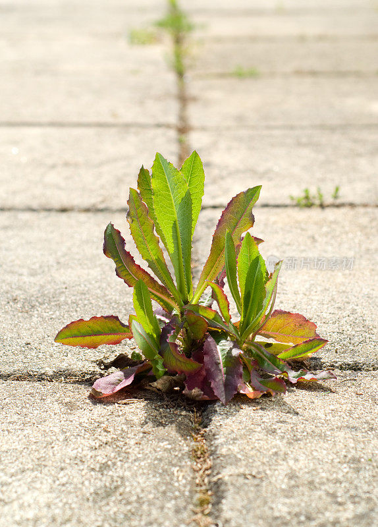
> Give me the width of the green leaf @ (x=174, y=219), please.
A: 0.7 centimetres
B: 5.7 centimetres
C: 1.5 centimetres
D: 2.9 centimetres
D
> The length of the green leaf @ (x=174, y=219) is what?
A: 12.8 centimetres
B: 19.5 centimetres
A
